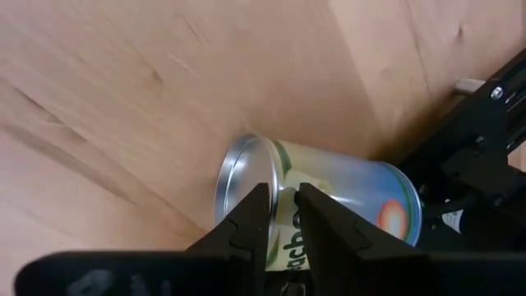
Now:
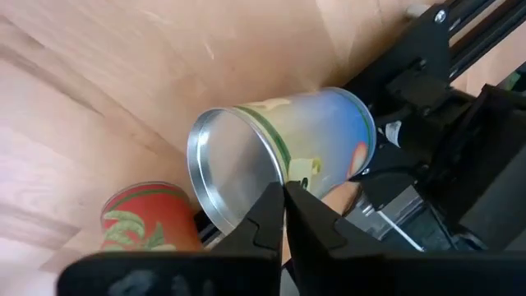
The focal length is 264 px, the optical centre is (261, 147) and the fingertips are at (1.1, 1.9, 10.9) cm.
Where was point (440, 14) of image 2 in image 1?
[497, 90]
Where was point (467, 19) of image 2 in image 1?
[521, 93]
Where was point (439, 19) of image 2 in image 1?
[495, 95]
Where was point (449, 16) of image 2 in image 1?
[506, 93]
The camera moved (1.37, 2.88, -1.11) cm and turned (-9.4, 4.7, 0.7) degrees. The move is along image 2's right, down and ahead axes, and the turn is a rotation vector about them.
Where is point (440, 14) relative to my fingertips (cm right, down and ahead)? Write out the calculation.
In image 1: (497, 90)
Lens distortion: small
Without the rotation = (497, 90) rotated by (9.4, -4.7, -0.7) degrees = (470, 45)
Disparity in y = 45 − 14 = 31 px
Pixels from centre = 45 − 147 = -102 px
Depth = (focal length × move down − pixels from centre × move ahead) / disparity = (264 × 2.88 − (-102) × (-1.11)) / 31 = (760.32 − 113.22) / 31 = 647.1 / 31 = 20.9 cm
Right of the camera ≈ 14.4 cm
Down from the camera ≈ -10.7 cm
Offset = (right, down, depth) − fingertips = (14.4, -10.7, 20.9) − (1.1, 1.9, 10.9) = (13.3, -12.6, 10.0) cm
Between the fingers? no
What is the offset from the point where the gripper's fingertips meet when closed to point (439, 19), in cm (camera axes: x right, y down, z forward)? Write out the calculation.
In image 1: (495, 95)
Lens distortion: small
Without the rotation = (495, 95) rotated by (9.4, -4.7, -0.7) degrees = (467, 51)
Disparity in y = 51 − 19 = 32 px
Pixels from centre = 51 − 147 = -96 px
Depth = (focal length × move down − pixels from centre × move ahead) / disparity = (264 × 2.88 − (-96) × (-1.11)) / 32 = (760.32 − 106.56) / 32 = 653.76 / 32 = 20.4 cm
Right of the camera ≈ 13.9 cm
Down from the camera ≈ -10.1 cm
Offset = (right, down, depth) − fingertips = (13.9, -10.1, 20.4) − (1.1, 1.9, 10.9) = (12.8, -12.0, 9.5) cm
Between the fingers? no
